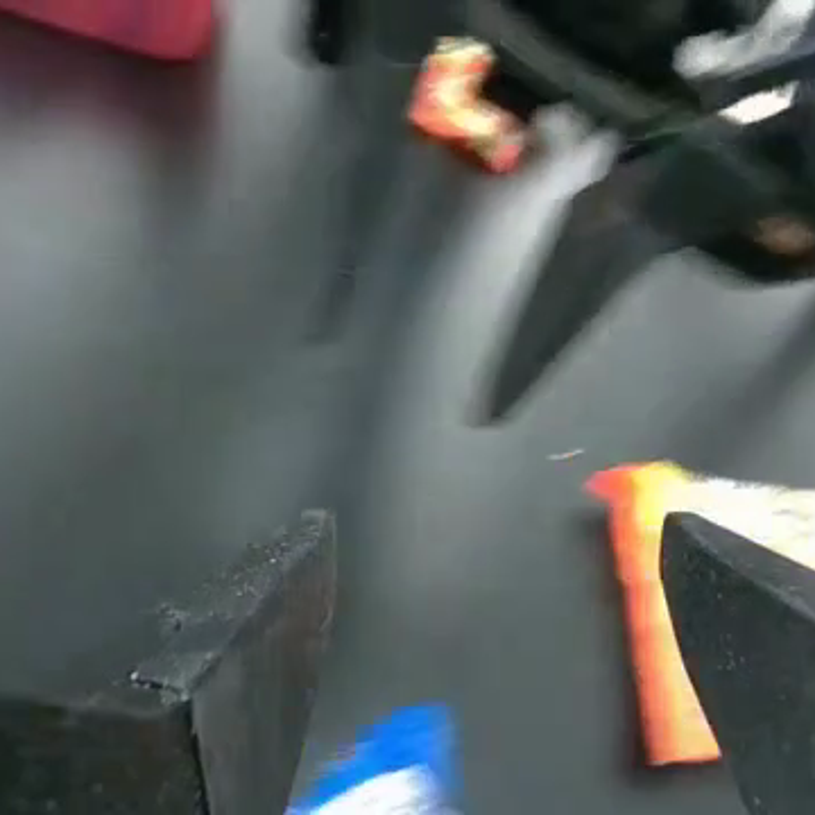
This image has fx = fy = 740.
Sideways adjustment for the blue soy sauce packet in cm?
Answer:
2.1 to the left
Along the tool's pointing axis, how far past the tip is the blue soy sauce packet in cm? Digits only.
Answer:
6.1
